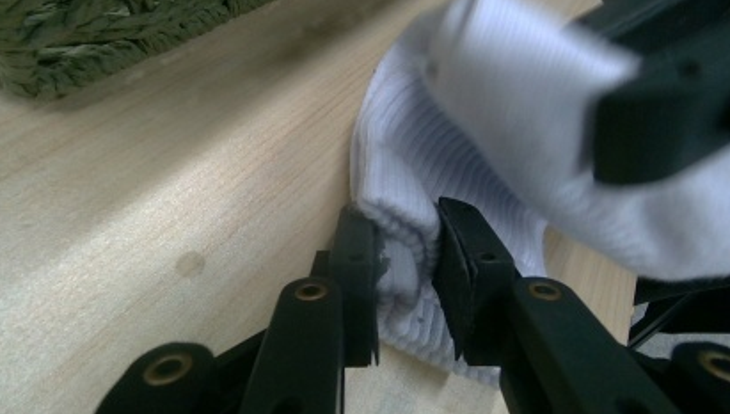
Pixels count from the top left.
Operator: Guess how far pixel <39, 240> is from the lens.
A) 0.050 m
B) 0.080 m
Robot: B) 0.080 m
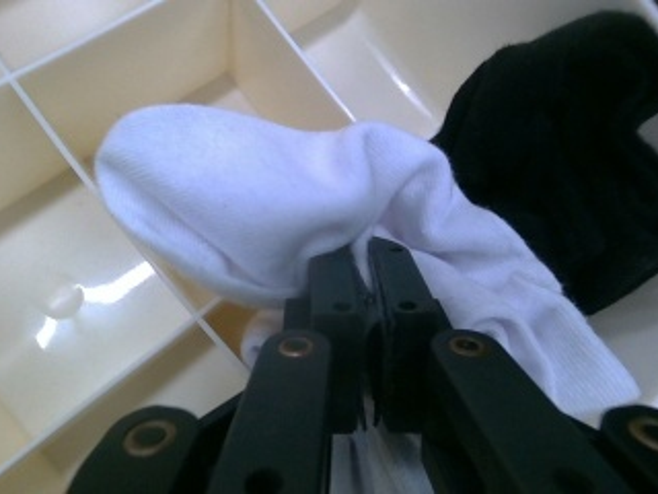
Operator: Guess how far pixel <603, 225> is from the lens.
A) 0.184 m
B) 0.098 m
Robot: B) 0.098 m
